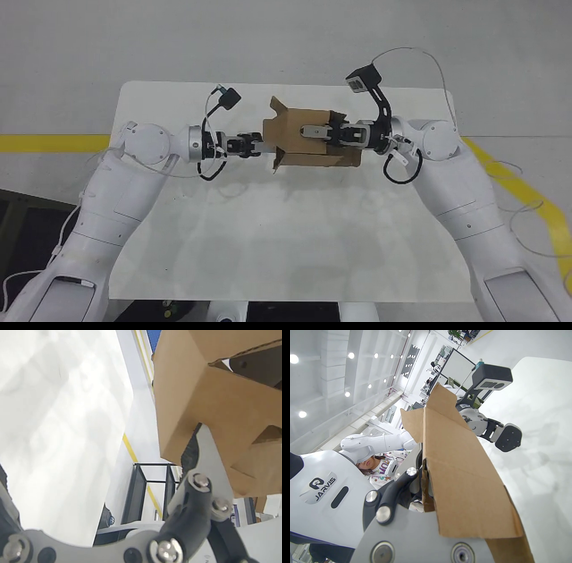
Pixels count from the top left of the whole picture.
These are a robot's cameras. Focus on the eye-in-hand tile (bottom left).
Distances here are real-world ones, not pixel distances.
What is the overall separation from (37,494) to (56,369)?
19.8 cm

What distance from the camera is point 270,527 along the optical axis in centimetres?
46.7

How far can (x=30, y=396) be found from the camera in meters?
0.25

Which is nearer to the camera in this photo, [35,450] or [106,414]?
[35,450]

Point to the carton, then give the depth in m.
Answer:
(240, 399), 0.116 m

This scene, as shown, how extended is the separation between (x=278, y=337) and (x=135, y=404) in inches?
100.17

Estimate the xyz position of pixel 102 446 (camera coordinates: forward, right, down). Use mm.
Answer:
(477, -90, 1)

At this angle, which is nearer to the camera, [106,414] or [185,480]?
[185,480]

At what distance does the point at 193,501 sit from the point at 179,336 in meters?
0.11

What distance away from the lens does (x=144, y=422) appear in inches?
113.52

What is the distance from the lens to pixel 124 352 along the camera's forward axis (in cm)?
238.6

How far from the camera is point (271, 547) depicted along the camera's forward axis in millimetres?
436

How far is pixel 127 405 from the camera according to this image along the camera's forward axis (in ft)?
2.19

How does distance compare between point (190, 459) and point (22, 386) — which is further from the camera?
point (22, 386)

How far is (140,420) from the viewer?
8.965 ft

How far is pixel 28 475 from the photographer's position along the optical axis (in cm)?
24.9

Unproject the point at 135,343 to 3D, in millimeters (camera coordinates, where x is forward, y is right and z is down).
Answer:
(2840, -49, -1498)

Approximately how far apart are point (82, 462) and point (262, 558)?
0.37 meters
